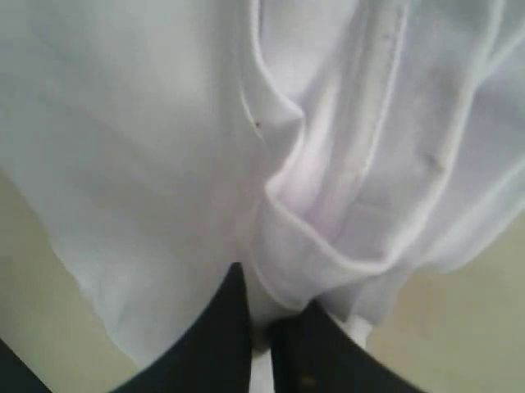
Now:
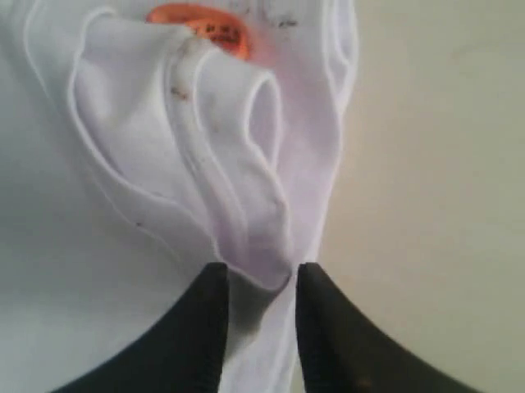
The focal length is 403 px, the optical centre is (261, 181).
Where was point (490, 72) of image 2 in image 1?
out of view
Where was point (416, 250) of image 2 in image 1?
out of view
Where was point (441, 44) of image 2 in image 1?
out of view
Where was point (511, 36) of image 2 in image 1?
out of view
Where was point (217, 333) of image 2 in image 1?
on the gripper
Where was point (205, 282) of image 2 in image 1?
on the gripper
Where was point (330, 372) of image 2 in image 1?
on the gripper
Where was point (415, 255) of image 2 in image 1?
out of view
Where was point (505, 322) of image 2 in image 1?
out of view
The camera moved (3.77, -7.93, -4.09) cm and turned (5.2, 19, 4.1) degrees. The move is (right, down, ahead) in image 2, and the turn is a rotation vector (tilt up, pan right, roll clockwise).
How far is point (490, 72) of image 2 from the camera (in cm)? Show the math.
Same point in image 1: out of view, so can't triangulate
Depth by eye ≈ 12.2 cm
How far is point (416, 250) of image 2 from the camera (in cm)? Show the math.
Same point in image 1: out of view, so can't triangulate
Depth by eye ≈ 13.8 cm
